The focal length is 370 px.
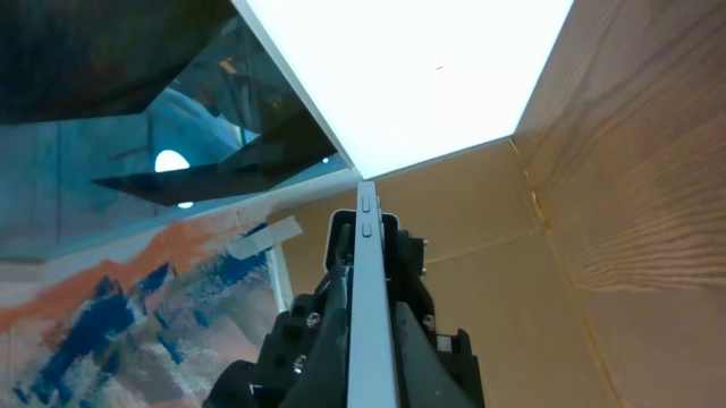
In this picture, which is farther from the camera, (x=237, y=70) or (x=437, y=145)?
(x=437, y=145)

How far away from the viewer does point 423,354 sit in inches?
2.83

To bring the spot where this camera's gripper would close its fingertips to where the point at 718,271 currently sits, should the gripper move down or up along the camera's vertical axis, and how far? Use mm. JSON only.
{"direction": "down", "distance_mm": 30}

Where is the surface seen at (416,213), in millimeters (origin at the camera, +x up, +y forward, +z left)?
(-25, 830, -129)

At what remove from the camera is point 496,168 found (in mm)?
811

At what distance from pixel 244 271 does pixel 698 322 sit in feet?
2.61

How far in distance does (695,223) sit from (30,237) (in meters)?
1.26

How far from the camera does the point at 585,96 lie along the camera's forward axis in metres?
0.47

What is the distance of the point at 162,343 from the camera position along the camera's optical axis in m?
0.85

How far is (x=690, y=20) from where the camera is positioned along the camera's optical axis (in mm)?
294

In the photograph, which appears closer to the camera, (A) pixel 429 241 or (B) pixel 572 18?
(B) pixel 572 18

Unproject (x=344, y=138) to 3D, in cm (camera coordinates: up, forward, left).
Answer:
(11.5, 66.9, 2.8)

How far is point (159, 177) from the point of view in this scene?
33.22 inches

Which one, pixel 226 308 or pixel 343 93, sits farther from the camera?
pixel 226 308

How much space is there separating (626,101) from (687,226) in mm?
143

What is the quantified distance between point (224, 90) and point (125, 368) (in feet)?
2.29

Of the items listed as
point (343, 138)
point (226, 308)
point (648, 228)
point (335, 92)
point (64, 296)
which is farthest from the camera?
point (64, 296)

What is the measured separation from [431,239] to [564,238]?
0.26 meters

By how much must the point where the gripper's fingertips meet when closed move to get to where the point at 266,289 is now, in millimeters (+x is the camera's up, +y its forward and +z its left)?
(-167, 755, 216)

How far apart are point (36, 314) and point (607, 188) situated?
1253 millimetres

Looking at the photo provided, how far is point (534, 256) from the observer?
758mm

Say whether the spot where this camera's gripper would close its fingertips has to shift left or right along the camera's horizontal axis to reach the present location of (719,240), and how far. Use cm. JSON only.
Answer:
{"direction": "right", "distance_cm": 32.6}

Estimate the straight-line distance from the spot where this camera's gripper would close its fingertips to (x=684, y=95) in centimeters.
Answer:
38.5

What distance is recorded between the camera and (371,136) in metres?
0.68

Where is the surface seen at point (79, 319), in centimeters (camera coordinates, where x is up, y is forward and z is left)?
(-28.8, 89.8, 69.0)

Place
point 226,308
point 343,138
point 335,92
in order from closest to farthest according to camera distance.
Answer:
point 335,92, point 343,138, point 226,308

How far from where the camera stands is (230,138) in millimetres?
777
